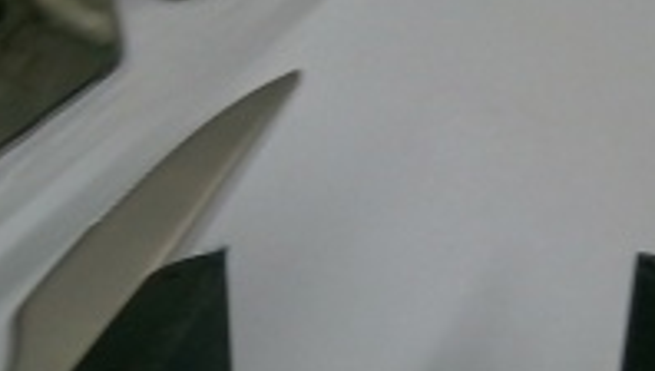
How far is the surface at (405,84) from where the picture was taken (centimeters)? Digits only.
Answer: 21
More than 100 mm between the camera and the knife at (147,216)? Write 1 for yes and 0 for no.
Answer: 1
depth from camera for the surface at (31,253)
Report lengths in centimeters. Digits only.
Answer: 17
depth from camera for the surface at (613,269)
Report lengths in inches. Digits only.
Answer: 7
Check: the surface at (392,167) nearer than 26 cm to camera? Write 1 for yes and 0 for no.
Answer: 1
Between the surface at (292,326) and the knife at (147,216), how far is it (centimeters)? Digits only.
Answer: 4
